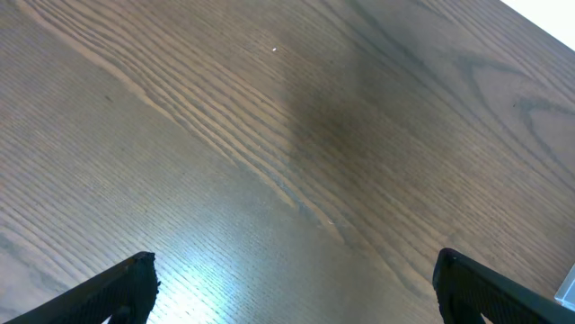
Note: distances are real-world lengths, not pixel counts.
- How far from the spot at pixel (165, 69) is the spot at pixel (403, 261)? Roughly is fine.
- Around 33 cm.
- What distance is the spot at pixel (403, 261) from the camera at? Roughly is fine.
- 31 cm or so.
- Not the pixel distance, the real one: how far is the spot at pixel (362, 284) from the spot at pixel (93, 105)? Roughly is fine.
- The distance is about 34 cm.
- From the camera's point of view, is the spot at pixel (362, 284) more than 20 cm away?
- Yes.
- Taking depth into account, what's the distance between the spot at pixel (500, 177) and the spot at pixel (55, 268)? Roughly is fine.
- Roughly 48 cm in a straight line.
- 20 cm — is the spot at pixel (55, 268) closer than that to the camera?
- No.
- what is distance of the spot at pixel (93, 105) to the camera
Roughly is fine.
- Close to 30 cm.
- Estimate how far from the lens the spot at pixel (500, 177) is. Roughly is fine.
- Depth: 33 cm.
